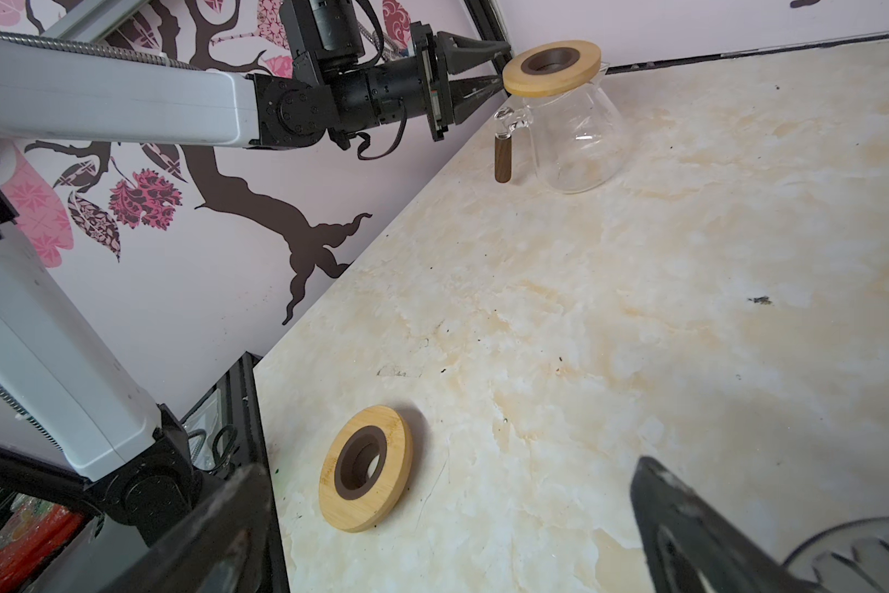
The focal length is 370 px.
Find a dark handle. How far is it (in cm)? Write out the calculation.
Pixel: (502, 148)
Endpoints: (502, 138), (502, 182)
Apparent span = 182 − 138 = 44 px
Actual span ≈ 5.3 cm
Depth = focal length × actual span ÷ apparent span = 370 × 5.3 ÷ 44 = 44.6 cm
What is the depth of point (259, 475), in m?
0.091
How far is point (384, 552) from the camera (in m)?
0.298
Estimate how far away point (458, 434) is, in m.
0.329
